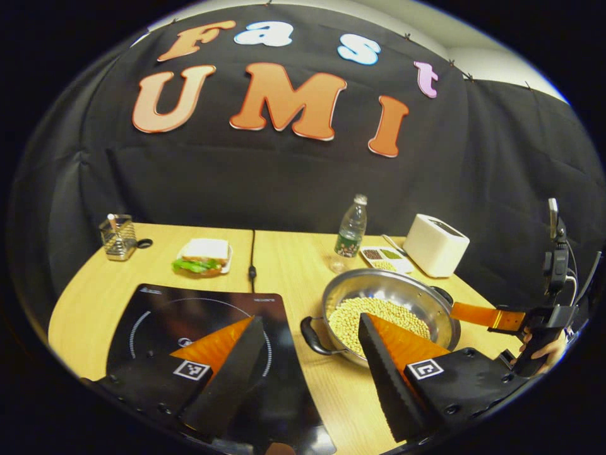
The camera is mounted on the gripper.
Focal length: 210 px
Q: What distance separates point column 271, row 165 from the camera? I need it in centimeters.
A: 60.3 centimeters
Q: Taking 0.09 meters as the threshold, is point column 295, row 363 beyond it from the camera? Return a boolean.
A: true
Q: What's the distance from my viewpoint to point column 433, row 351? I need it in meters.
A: 0.071 meters
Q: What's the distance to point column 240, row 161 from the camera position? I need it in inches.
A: 22.6 inches
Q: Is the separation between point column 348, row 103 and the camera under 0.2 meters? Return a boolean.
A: false
